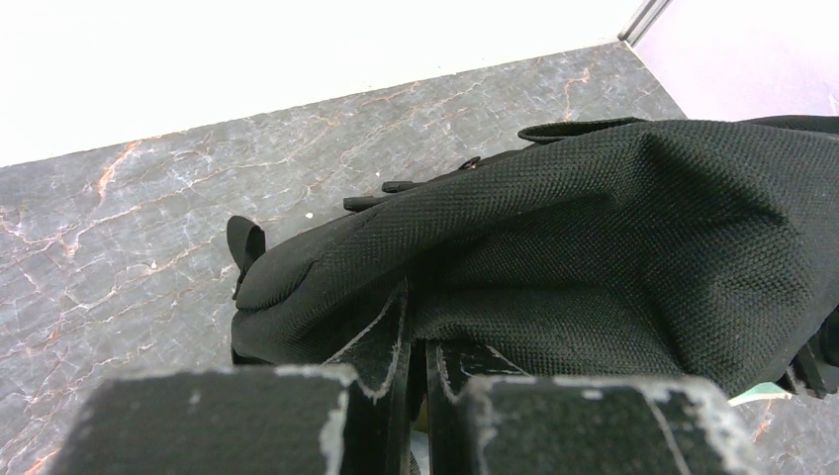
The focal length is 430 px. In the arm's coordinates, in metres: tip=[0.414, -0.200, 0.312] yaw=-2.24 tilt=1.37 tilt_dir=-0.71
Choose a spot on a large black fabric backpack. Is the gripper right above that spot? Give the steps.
Large black fabric backpack: pixel (618, 249)
Spot straight below the gripper: (420, 292)
Offset right in the picture ≈ 0.033 m
Offset up in the picture ≈ -0.010 m (measured in the arm's xy plane; from this camera angle, the point appears above the landing spot)
Picture right, in the arm's axes = (cos(yaw), sin(yaw)) = (cos(-2.24), sin(-2.24)) = (-0.620, -0.784)
Picture up, in the arm's axes = (-sin(yaw), cos(yaw)) = (0.784, -0.620)
Move = offset right × picture right + offset up × picture up = 0.033 × (-0.620, -0.784) + (-0.010) × (0.784, -0.620) = (-0.028, -0.020) m
Goal = tip + move = (0.414, -0.200) + (-0.028, -0.020) = (0.386, -0.220) m
Length of the move = √((-0.028)² + (-0.020)²) = 0.034 m
Lined up (within 0.02 m)? 0.034 ≥ 0.02, so no
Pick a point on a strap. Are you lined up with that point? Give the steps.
Strap: pixel (245, 235)
Spot straight below the gripper: (420, 292)
Offset right in the picture ≈ -0.125 m
Offset up in the picture ≈ 0.153 m
Picture right, in the arm's axes = (cos(yaw), sin(yaw)) = (cos(-2.24), sin(-2.24)) = (-0.620, -0.784)
Picture up, in the arm's axes = (-sin(yaw), cos(yaw)) = (0.784, -0.620)
Move = offset right × picture right + offset up × picture up = -0.125 × (-0.620, -0.784) + 0.153 × (0.784, -0.620) = (0.197, 0.003) m
Goal = tip + move = (0.414, -0.200) + (0.197, 0.003) = (0.611, -0.197) m
Length of the move = √(0.197² + 0.003²) = 0.197 m
Lined up (within 0.02 m)? 0.197 ≥ 0.02, so no
